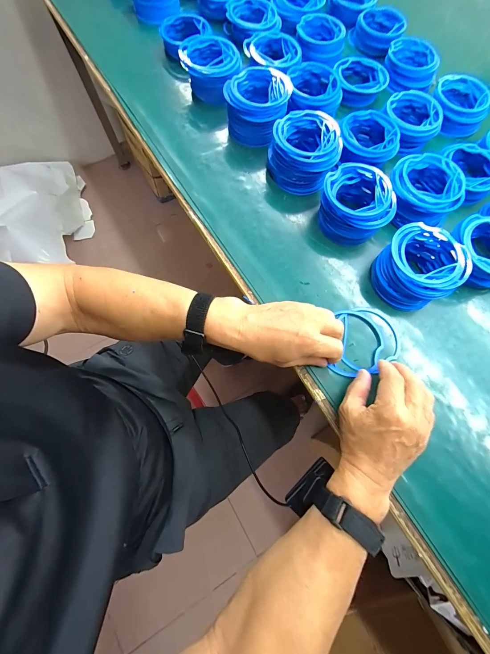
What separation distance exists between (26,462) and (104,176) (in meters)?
1.582

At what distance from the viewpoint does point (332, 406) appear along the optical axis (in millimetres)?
347

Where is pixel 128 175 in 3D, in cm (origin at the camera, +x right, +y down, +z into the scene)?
(-61.4, -80.0, 141.5)

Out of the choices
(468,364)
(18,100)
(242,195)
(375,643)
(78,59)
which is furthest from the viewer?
(18,100)

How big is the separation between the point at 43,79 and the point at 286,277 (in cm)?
135.3

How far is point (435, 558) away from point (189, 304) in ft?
1.306

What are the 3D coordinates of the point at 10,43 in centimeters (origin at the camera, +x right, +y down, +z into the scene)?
(-81.2, -97.9, 92.7)

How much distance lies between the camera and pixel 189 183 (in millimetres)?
451

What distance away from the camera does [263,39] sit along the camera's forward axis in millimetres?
520

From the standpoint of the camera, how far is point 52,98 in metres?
1.086

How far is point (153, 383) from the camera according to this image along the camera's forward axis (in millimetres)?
517

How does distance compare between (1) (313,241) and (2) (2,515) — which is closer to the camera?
(2) (2,515)

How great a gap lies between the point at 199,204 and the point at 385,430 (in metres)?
0.403

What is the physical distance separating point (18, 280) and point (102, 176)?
144.6 cm

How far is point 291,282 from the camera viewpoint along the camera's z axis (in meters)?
0.401

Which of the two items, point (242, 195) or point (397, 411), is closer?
point (397, 411)

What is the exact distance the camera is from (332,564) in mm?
248

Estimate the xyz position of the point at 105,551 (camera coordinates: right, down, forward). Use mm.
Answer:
(-125, 201, 241)

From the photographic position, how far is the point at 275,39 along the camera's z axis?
53.2cm

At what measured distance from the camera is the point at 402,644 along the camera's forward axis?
561 millimetres

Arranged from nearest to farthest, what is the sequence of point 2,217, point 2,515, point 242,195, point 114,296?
point 2,515
point 114,296
point 242,195
point 2,217

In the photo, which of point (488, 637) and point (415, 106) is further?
point (415, 106)

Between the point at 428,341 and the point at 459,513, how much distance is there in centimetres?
20.8
